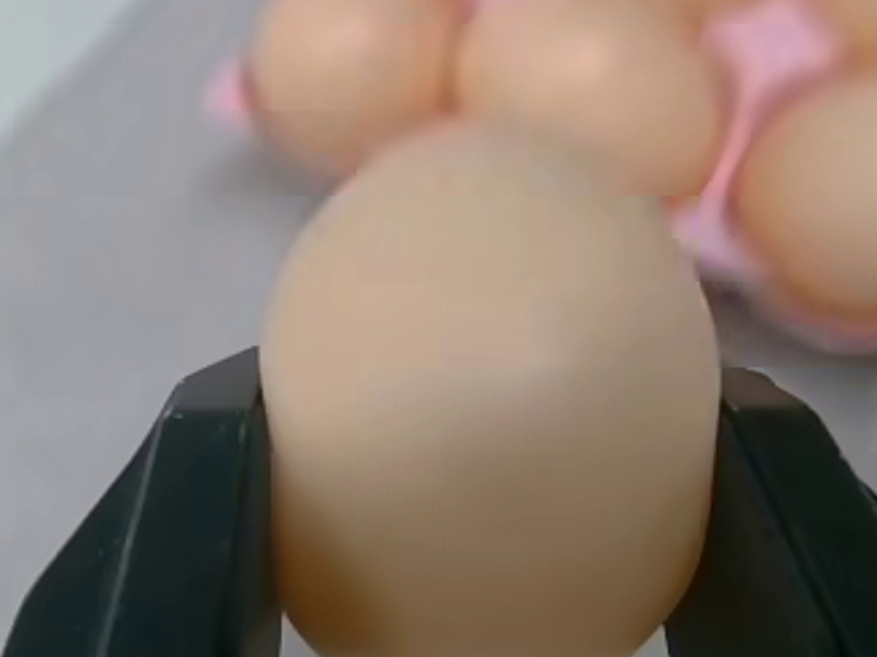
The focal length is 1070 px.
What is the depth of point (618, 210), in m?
0.081
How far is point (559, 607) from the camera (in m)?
0.076
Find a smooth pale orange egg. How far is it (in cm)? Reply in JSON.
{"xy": [591, 68], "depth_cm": 15.1}
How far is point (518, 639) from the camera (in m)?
0.077
